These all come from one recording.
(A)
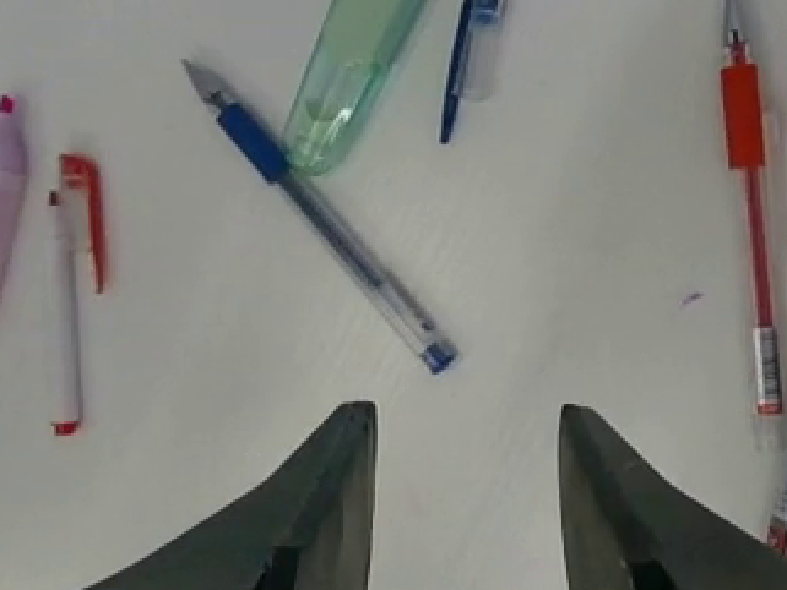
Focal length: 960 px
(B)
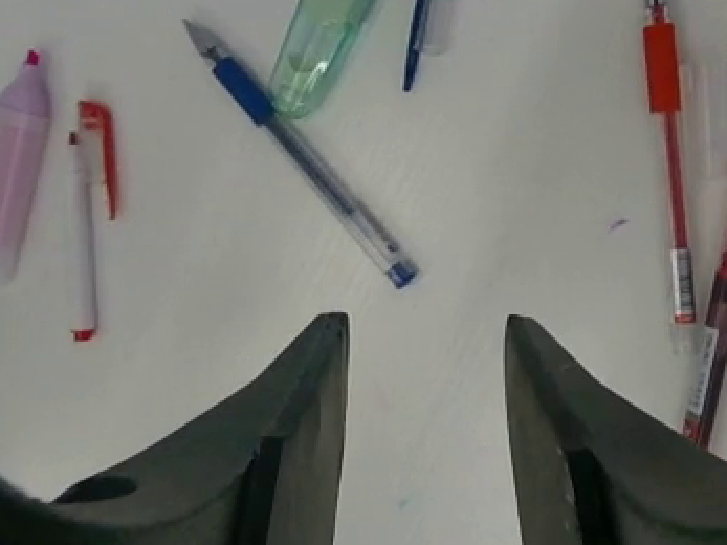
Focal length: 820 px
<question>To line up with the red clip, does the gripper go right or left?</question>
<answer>left</answer>
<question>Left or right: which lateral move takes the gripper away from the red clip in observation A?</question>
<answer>right</answer>
